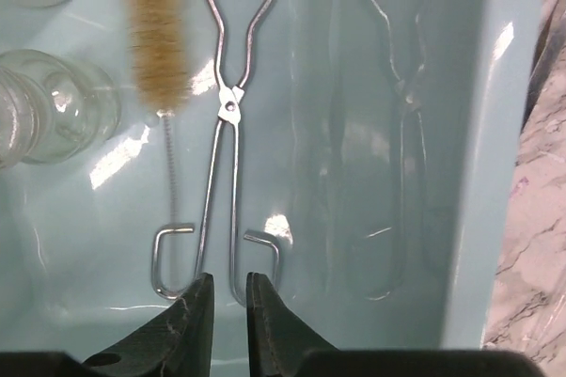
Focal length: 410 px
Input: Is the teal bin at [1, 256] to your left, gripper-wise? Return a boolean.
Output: True
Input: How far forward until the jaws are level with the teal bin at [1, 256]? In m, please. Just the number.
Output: 0.050
